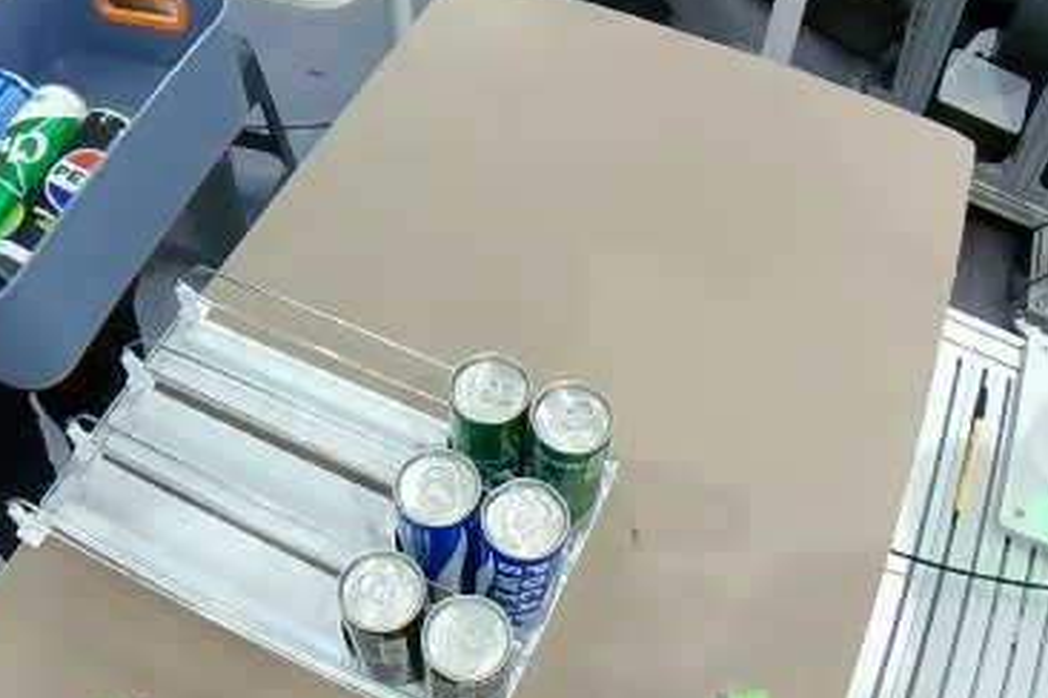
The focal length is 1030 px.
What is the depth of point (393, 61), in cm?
101.5
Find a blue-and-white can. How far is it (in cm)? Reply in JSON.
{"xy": [439, 484], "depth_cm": 60.3}
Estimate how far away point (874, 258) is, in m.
0.872
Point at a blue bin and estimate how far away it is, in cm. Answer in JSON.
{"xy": [138, 47], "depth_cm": 69.0}
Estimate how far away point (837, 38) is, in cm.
247.1
